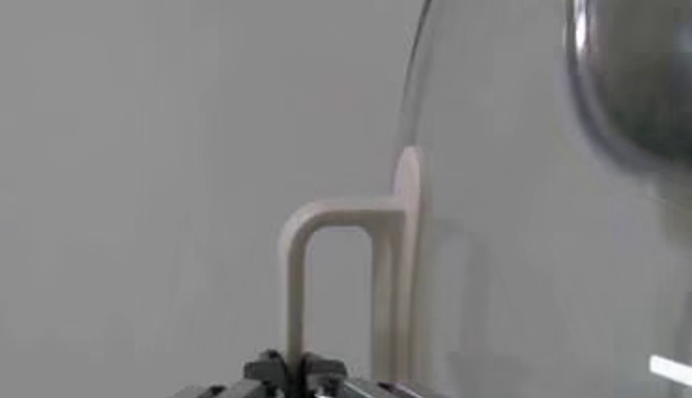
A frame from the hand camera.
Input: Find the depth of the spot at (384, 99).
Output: Around 57.3 centimetres.
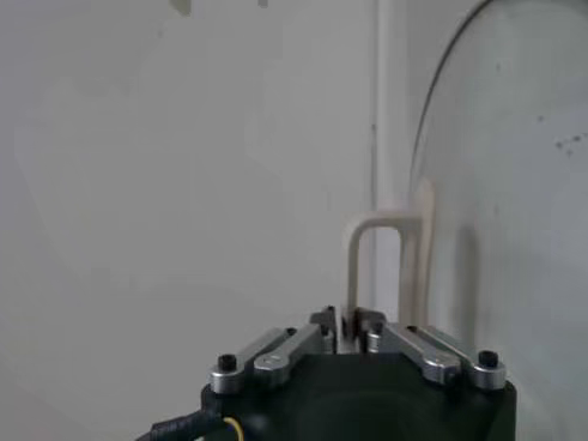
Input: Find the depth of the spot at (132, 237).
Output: Around 63.4 centimetres.
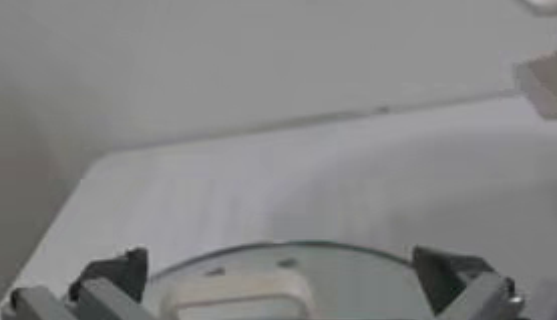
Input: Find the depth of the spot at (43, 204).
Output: Around 80.2 centimetres.
